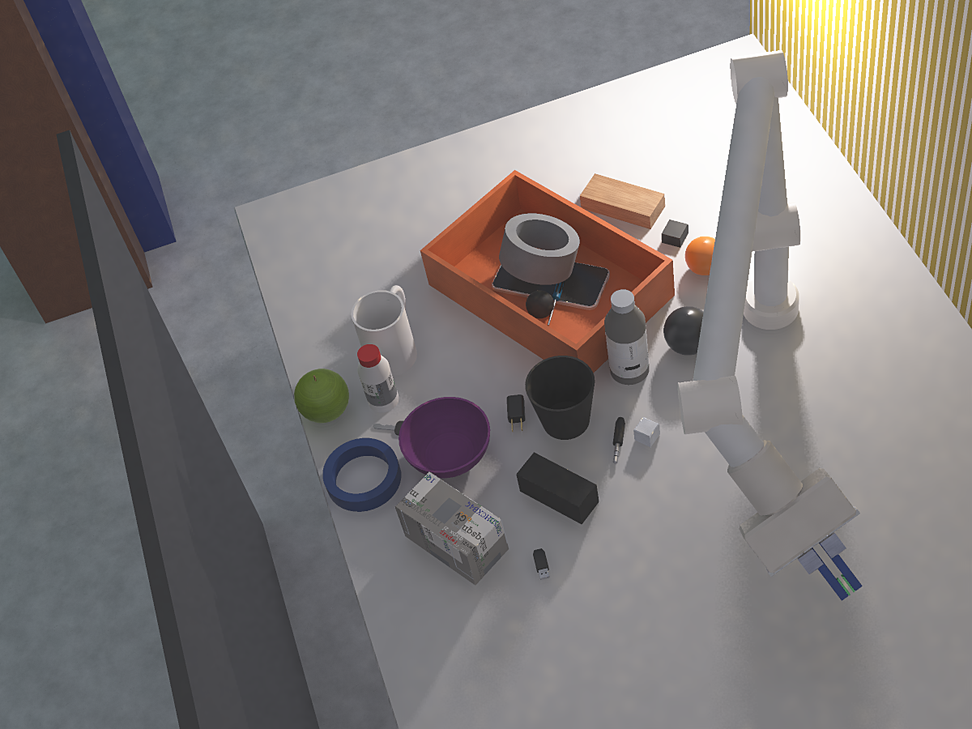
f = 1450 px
- The ball at pixel (x=539, y=304) — depth?
a. 2.0 m b. 3.0 m c. 1.4 m
- a. 2.0 m
- Which one is closer to the lens, the point at (x=226, y=266) or the bottle at pixel (x=377, y=379), in this image?
a. the point at (x=226, y=266) b. the bottle at pixel (x=377, y=379)
- b. the bottle at pixel (x=377, y=379)
- Not the pixel distance, the real one: how far is the box at pixel (x=452, y=527) from the bottle at pixel (x=377, y=379)? Roughly is fine.
- 0.3 m
- Tell me which of the point at (x=495, y=274) and the point at (x=931, y=2) is more distant from the lens.
a. the point at (x=931, y=2) b. the point at (x=495, y=274)
- b. the point at (x=495, y=274)
- What depth would a depth sensor at the camera report for the box at pixel (x=452, y=527)?
a. 1.8 m b. 0.2 m c. 0.8 m d. 0.4 m
- a. 1.8 m
